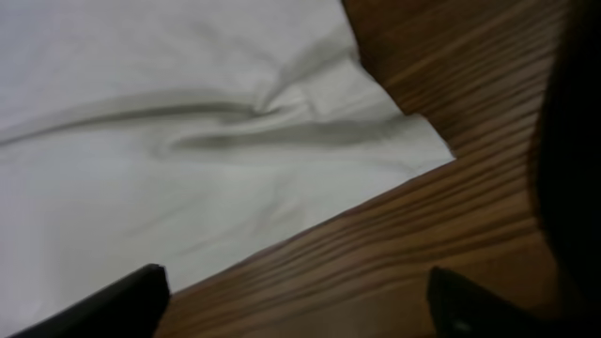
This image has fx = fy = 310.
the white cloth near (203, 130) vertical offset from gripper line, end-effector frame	up: 8 mm
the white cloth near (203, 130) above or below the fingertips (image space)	above
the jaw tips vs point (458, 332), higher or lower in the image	higher
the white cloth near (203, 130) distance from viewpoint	208 mm
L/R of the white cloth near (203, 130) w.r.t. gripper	left
